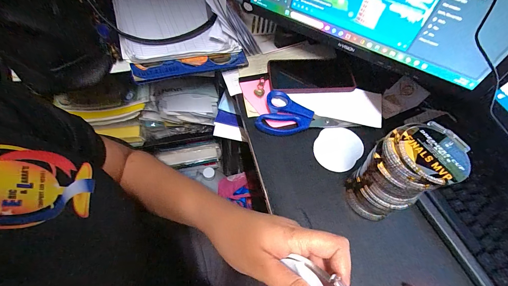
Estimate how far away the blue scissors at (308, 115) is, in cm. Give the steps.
Edge pixels: (271, 90), (353, 125)
Real span across the line of sight ≈ 16.1 cm
Span in the image = √((353 − 271)² + (125 − 90)²) = 89 px
Focal length ≈ 240 px
Depth = focal length × real span / span in the image = 240 × 16.1 / 89 = 43.4 cm
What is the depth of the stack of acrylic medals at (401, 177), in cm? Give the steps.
Edge pixels: (348, 203), (468, 145)
Real span across the line of sight ≈ 18.2 cm
Span in the image = √((468 − 348)² + (203 − 145)²) = 133 px
Depth = focal length × real span / span in the image = 240 × 18.2 / 133 = 32.8 cm
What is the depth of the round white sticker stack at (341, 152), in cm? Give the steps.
Edge pixels: (313, 149), (364, 149)
Real span across the line of sight ≈ 9.0 cm
Span in the image = 364 − 313 = 51 px
Depth = focal length × real span / span in the image = 240 × 9.0 / 51 = 42.4 cm
